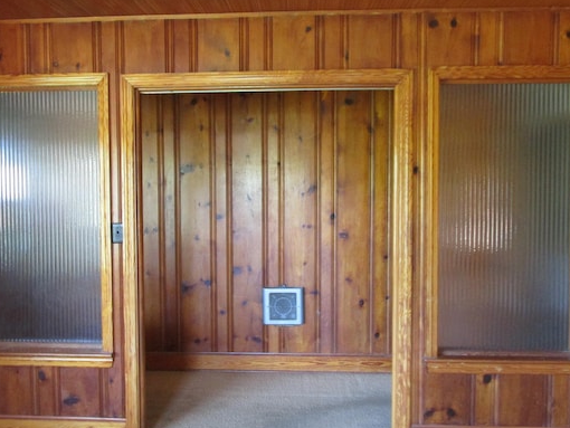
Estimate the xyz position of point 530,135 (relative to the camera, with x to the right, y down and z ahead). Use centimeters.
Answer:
(129, -41, 221)

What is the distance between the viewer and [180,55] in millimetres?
2188

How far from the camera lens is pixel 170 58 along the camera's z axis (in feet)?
7.19

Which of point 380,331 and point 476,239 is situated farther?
point 380,331

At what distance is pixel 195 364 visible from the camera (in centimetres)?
330

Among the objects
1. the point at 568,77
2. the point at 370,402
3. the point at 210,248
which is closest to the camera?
the point at 568,77

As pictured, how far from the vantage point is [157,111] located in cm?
323

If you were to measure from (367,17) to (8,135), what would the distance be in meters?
2.06

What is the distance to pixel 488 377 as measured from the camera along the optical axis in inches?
87.8

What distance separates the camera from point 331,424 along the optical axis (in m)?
2.53

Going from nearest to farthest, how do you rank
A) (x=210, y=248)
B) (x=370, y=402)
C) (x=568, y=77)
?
1. (x=568, y=77)
2. (x=370, y=402)
3. (x=210, y=248)

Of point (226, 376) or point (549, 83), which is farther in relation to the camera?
point (226, 376)

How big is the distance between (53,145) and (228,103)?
1.36 m

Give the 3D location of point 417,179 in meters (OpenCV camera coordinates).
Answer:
(0.69, -0.18, 2.19)

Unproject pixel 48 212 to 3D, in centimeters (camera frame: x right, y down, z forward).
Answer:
(-133, -1, 229)

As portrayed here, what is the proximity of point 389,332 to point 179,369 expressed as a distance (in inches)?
66.4

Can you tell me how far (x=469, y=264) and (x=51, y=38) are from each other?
8.40ft

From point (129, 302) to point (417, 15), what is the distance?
2.15m

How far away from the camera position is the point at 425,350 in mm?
2228

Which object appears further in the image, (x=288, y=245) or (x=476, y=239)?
(x=288, y=245)

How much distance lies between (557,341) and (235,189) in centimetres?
228

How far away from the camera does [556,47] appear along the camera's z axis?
2.15 m

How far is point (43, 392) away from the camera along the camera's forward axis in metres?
2.29
